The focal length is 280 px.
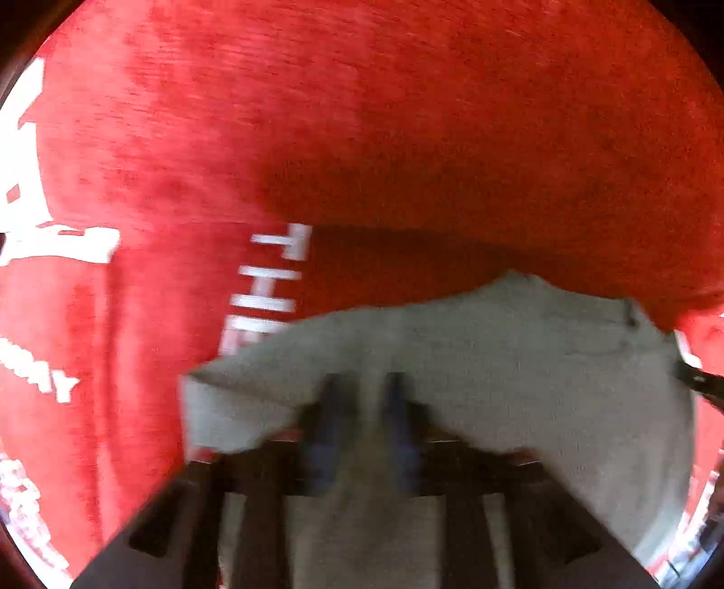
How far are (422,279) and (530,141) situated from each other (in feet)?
0.36

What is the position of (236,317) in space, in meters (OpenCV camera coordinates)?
(-0.079, 0.007, 0.163)

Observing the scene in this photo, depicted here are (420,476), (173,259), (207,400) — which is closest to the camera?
(420,476)

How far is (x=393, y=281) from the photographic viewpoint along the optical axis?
17.5cm

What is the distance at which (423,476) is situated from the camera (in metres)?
0.07

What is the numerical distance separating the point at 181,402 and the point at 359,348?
11.9 cm

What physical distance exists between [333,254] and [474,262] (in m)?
0.10

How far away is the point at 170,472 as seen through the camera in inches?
4.86

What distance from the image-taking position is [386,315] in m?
0.16

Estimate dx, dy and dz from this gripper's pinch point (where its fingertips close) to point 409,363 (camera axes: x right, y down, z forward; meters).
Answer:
(0.026, -0.004, 0.021)

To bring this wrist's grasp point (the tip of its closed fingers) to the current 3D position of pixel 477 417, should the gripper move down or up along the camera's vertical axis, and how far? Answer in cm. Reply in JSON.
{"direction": "down", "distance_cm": 3.0}

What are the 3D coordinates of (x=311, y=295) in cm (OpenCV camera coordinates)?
(-3.1, -0.7, 17.0)

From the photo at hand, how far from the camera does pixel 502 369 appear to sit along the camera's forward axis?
154 mm

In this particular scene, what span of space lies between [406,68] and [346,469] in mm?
170

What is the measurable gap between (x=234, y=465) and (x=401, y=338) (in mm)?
110

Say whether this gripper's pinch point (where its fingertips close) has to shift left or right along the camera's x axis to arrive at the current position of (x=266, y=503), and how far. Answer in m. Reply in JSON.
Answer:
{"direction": "left", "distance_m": 0.025}

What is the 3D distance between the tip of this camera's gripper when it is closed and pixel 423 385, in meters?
0.04

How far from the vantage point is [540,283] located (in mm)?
181

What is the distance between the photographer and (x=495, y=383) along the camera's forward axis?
151 mm

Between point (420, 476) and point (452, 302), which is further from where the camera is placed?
point (452, 302)

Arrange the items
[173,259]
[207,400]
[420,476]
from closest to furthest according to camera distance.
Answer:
[420,476]
[207,400]
[173,259]

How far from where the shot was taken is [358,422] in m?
0.13

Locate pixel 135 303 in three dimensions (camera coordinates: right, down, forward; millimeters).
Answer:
(-174, -2, 161)

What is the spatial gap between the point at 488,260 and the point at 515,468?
0.15 metres

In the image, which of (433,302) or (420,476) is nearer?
(420,476)

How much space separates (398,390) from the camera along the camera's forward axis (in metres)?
0.11

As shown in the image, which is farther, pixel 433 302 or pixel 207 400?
pixel 433 302
